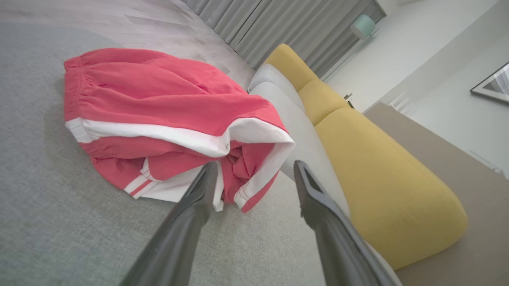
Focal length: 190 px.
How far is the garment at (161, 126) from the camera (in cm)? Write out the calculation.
Physical span ≈ 18.4 cm
Edge pixels: (64, 112), (293, 146)
Span in pixels = sqrt((293 - 64)^2 + (146 - 112)^2) = 232 px
Depth = focal length * physical span / span in pixels = 190 * 18.4 / 232 = 15.1 cm
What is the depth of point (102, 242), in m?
0.140
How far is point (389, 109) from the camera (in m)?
1.582
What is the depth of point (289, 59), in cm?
261.6
